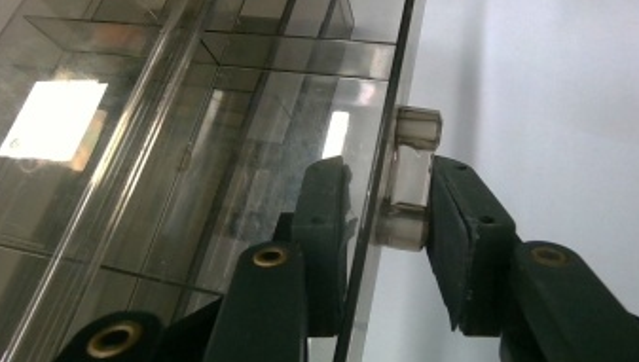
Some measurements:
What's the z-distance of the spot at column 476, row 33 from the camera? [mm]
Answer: about 209 mm
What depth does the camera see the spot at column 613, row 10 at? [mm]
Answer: about 197 mm
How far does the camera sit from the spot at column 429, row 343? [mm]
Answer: about 164 mm
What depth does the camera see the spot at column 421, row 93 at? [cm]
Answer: about 20.3 cm
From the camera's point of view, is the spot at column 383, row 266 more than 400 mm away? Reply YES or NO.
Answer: NO
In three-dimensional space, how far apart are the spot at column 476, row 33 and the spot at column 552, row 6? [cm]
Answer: about 4.3 cm
